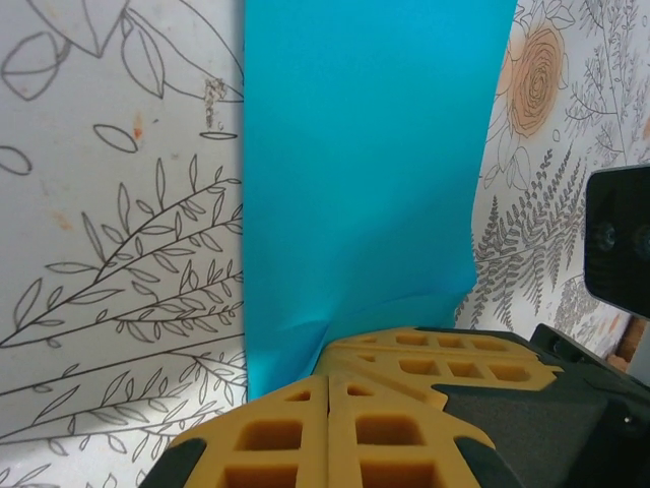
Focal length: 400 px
<question>Verify: the spot at (540, 238) has smaller depth from the camera than the paper near (355, 173).</question>
<answer>No</answer>
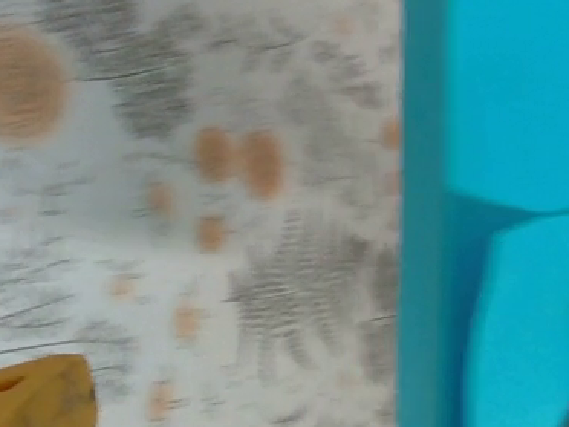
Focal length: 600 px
<question>Verify: the spot at (341, 106) has smaller depth from the camera than the sheet near (522, 127).</question>
<answer>No</answer>
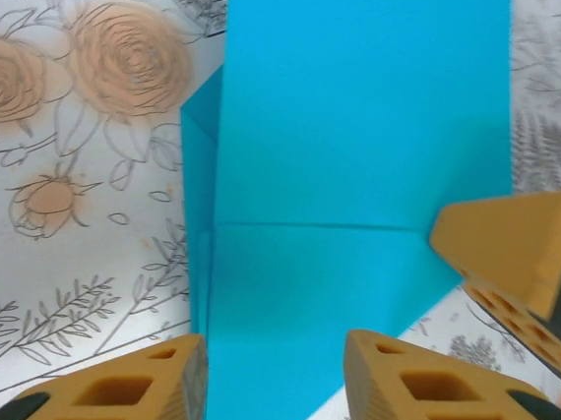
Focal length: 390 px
<question>Verify: the spot at (196, 365) has smaller depth from the camera than the bright turquoise-blue folded paper plane near (350, 117).</question>
<answer>Yes</answer>
